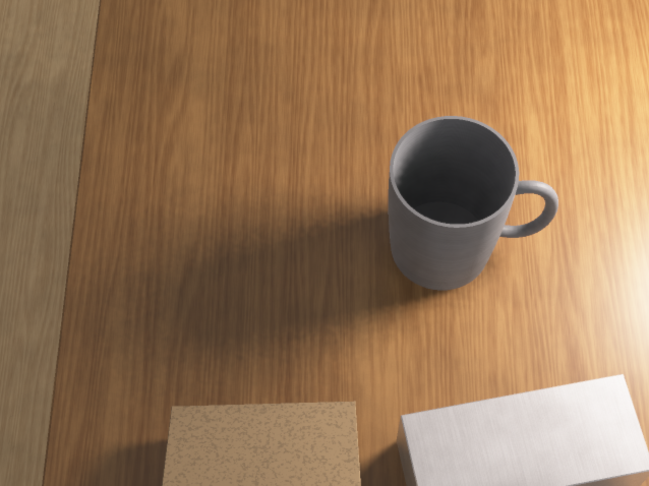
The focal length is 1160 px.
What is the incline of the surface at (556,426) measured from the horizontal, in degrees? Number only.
0
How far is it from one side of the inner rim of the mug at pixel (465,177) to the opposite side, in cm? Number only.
9
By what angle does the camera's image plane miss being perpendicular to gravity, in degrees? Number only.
27
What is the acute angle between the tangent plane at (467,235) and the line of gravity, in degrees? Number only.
1
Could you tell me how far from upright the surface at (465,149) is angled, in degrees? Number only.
2
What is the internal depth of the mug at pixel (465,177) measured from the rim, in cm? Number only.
12
